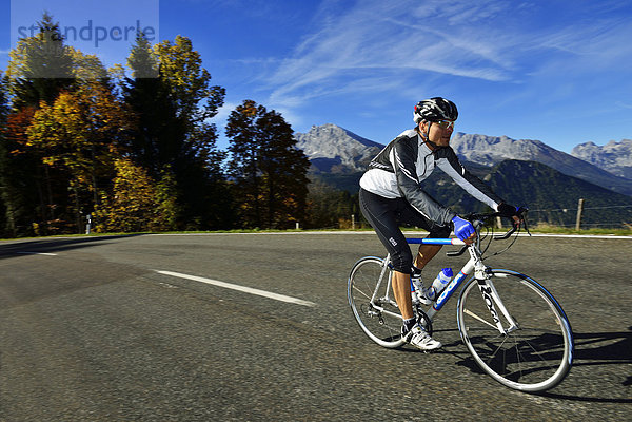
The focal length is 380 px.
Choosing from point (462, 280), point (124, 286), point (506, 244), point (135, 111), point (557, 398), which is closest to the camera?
point (557, 398)

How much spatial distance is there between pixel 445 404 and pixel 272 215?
29661 millimetres

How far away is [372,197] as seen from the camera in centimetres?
342

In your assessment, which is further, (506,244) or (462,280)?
(506,244)

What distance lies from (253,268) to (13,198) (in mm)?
33296

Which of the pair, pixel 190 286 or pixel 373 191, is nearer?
pixel 373 191

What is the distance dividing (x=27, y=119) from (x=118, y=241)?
18.0 metres

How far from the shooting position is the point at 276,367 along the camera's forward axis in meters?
3.09

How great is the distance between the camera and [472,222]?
2838 mm

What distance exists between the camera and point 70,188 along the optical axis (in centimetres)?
2847

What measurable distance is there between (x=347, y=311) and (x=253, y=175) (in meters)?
28.4

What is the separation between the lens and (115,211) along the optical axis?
1066 inches

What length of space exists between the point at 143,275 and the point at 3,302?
211 cm

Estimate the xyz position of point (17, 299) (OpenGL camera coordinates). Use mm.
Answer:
(-4921, -1449, -6293)

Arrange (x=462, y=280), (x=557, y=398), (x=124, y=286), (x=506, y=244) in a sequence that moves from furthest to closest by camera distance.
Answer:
(x=506, y=244)
(x=124, y=286)
(x=462, y=280)
(x=557, y=398)

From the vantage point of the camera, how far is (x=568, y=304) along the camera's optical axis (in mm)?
4230

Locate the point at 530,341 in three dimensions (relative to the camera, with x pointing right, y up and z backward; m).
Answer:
(1.55, -0.94, -2.76)

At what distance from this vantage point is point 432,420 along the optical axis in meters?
2.23

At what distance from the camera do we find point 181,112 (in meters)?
31.7

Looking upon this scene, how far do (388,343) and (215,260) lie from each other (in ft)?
20.5

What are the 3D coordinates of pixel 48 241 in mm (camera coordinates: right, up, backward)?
(-14344, -1613, -20516)

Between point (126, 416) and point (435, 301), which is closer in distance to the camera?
point (126, 416)

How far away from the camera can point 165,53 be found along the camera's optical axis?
30594 millimetres
